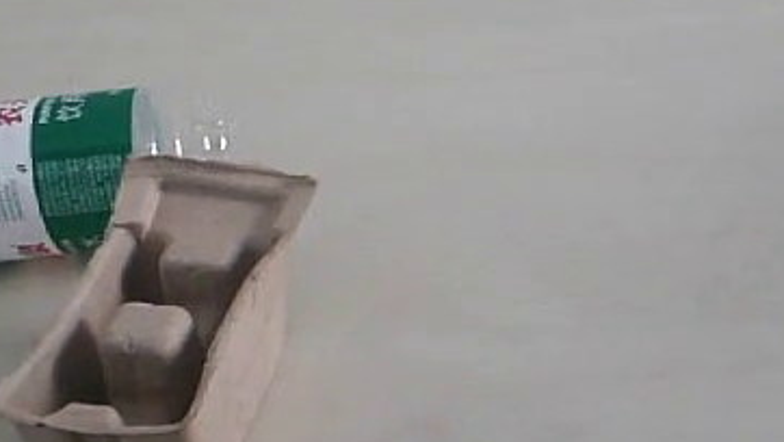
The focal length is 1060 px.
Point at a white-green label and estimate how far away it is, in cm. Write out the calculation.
Location: (3, 178)
Edge pixels: (16, 101), (32, 256)
Span in the image = √((32 - 16)² + (256 - 101)²) = 156 px
Physical span ≈ 6.0 cm
Depth = focal length · physical span / span in the image = 1060 · 6.0 / 156 = 40.8 cm
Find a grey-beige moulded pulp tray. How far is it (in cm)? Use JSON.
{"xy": [167, 332], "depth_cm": 32.6}
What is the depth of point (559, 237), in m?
0.421
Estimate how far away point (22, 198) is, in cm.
40.2
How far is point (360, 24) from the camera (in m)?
0.581
